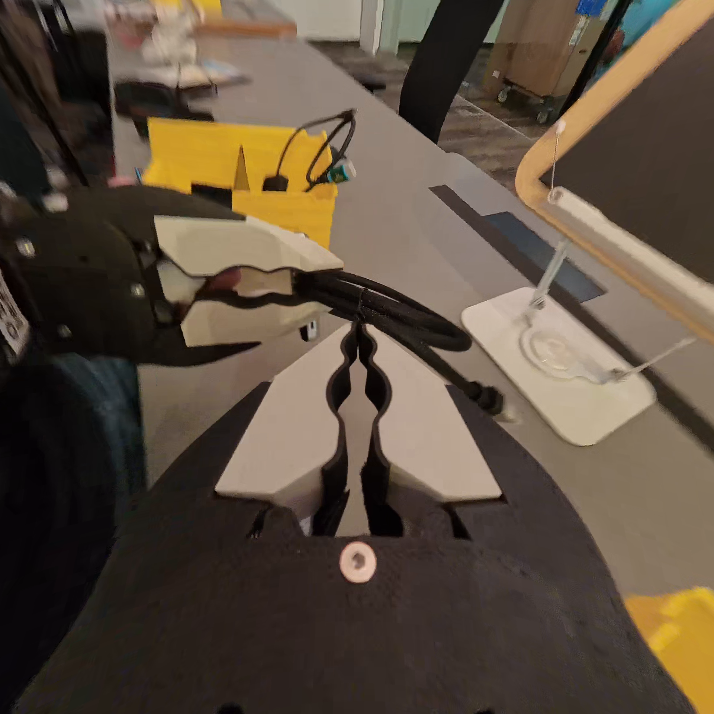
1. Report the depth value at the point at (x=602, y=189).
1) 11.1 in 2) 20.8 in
1) 11.1 in
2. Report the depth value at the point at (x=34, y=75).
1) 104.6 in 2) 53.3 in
2) 53.3 in
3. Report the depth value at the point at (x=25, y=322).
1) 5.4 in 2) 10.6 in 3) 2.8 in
1) 5.4 in
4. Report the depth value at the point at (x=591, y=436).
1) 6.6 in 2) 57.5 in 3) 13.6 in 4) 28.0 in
3) 13.6 in
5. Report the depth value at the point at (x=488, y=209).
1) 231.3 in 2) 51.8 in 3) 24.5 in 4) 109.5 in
3) 24.5 in
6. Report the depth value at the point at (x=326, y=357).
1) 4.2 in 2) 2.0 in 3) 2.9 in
1) 4.2 in
